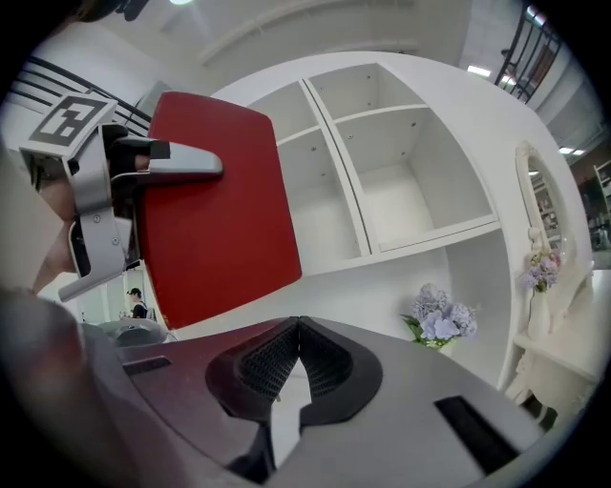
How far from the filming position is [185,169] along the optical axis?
9.8 centimetres

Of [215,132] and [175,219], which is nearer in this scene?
[175,219]

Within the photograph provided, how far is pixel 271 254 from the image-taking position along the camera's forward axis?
17.9cm

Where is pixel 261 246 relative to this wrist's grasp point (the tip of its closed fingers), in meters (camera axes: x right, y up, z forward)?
(-0.046, 0.050, 0.063)

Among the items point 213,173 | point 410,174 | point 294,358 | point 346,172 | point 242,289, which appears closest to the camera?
point 294,358

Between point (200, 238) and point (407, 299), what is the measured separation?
1.739 feet

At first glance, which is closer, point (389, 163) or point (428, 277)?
point (428, 277)

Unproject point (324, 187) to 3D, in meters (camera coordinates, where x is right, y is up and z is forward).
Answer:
(0.072, 0.210, 0.515)

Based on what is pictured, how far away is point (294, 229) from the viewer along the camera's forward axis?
0.531 meters

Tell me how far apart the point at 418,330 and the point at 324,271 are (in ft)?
0.992

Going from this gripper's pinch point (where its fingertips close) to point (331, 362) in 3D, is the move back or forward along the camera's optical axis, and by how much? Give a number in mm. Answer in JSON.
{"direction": "back", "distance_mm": 38}

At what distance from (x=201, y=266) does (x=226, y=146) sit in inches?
5.55

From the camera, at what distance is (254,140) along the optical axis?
0.170m

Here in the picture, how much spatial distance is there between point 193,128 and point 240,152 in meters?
0.065

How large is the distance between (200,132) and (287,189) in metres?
0.407

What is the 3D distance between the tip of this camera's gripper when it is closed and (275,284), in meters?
0.078

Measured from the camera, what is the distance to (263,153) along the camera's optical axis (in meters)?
0.180

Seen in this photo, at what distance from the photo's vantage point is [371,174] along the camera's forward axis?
18.35 inches

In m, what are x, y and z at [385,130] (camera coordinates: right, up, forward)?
(0.212, 0.300, 0.293)

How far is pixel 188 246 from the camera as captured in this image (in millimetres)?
112

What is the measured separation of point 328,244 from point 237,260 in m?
0.372

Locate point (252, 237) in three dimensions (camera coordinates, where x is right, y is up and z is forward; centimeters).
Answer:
(-6.1, 0.7, 16.2)

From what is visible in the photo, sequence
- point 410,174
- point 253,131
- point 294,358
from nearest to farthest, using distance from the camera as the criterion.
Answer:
point 294,358, point 253,131, point 410,174

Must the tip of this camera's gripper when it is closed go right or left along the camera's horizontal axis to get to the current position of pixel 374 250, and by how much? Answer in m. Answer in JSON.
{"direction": "right", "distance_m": 0.122}

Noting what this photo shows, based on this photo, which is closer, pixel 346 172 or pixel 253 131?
pixel 253 131

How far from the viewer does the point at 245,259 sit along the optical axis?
0.503 feet

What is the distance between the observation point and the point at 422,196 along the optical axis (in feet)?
1.319
